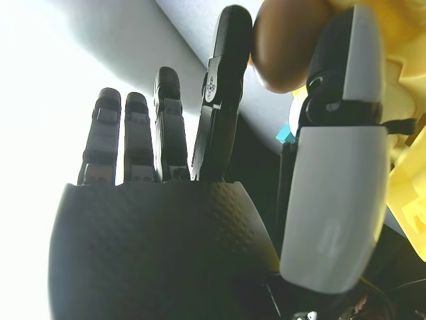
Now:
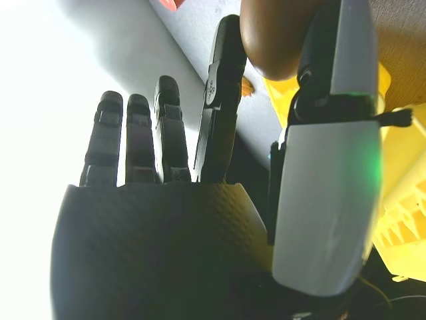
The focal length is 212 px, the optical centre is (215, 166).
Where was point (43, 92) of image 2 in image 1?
[19, 80]
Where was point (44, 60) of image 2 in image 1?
[15, 42]
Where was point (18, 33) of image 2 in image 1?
out of view
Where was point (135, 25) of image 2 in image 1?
out of view
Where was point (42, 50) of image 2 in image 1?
[10, 31]
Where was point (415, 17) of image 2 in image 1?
out of view
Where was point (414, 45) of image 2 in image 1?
out of view
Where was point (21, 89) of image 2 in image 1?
out of view
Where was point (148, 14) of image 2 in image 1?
out of view
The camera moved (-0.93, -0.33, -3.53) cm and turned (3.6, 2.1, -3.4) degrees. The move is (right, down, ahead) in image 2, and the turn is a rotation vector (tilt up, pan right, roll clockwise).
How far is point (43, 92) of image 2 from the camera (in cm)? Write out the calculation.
Same point in image 1: (19, 80)
Lens distortion: too large to triangulate
Depth by eye ≈ 29.8 cm
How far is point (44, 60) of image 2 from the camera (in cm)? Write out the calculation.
Same point in image 1: (15, 42)
Lens distortion: too large to triangulate
Depth by eye ≈ 27.8 cm
